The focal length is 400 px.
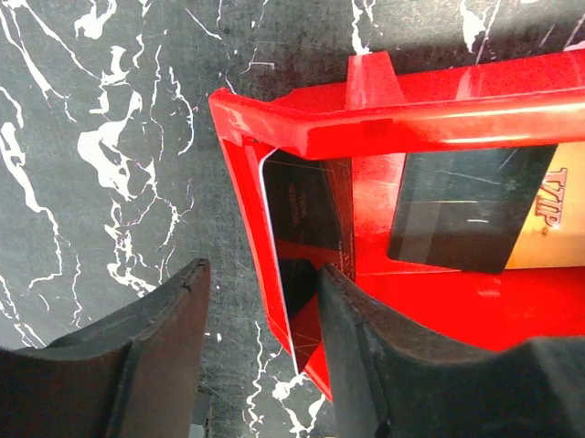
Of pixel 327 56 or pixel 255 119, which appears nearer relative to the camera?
pixel 255 119

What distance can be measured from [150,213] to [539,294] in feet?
0.63

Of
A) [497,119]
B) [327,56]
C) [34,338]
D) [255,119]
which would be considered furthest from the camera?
[34,338]

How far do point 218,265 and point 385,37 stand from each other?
14.1 centimetres

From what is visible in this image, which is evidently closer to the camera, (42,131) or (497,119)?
(497,119)

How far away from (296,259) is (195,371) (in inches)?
1.86

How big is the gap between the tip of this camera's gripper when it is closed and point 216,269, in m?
0.08

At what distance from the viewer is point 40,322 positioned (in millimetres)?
272

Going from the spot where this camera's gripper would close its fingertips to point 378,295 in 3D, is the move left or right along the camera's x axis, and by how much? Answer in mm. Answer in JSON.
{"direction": "right", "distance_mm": 54}

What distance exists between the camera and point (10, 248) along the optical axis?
0.23 meters

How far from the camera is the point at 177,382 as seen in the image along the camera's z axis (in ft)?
0.32

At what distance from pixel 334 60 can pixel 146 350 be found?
0.13 metres

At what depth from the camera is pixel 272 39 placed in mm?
155

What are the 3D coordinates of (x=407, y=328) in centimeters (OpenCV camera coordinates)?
(2.4, 2.3, 8.6)

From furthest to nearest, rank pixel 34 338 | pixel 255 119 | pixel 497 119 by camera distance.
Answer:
pixel 34 338
pixel 255 119
pixel 497 119

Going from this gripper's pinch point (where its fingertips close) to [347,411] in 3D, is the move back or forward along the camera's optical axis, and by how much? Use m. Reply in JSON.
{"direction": "back", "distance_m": 0.054}

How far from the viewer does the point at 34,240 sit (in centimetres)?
22.9

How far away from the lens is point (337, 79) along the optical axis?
0.16 meters

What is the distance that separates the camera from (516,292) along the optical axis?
185mm

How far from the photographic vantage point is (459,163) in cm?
17.0

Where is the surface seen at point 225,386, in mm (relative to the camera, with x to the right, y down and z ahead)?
(-49, 122, 284)

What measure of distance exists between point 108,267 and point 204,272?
12.5cm

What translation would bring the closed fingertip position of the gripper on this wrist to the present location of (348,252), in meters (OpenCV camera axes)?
(0.038, -0.004, 0.034)

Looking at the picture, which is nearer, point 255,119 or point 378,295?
point 255,119

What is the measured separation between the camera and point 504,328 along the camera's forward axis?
17.1 cm

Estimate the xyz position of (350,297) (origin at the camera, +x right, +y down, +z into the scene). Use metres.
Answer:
(0.015, 0.021, 0.106)

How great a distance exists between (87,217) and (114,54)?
0.310 ft
